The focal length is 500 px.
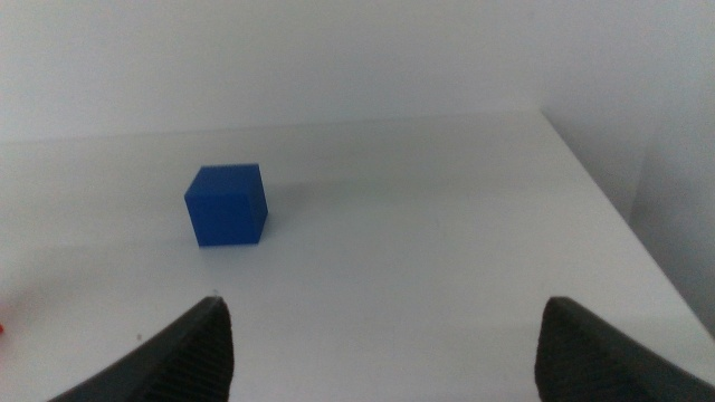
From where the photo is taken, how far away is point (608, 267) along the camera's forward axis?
37.3 cm

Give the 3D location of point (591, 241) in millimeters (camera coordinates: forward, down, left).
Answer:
(401, 30, -191)

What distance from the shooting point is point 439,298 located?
14.02 inches

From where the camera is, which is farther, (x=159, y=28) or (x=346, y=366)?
(x=159, y=28)

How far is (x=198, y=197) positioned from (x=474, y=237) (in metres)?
0.23

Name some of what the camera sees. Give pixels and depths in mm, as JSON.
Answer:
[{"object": "blue cube", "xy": [227, 206], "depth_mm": 405}]

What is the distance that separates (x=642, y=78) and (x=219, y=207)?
0.52 meters

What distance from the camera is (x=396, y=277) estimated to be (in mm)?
380

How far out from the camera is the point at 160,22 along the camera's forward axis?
570mm

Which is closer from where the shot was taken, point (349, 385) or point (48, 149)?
point (349, 385)

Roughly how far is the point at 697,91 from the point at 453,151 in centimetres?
26.2

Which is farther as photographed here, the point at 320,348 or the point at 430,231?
the point at 430,231

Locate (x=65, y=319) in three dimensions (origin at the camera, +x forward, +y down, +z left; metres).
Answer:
(0.363, 0.083, 0.204)

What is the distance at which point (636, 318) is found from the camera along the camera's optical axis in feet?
1.07

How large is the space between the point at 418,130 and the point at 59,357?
1.415ft

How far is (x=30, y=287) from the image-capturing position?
0.40 meters

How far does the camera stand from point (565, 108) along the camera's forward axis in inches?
24.53

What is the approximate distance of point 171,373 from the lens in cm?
8.6
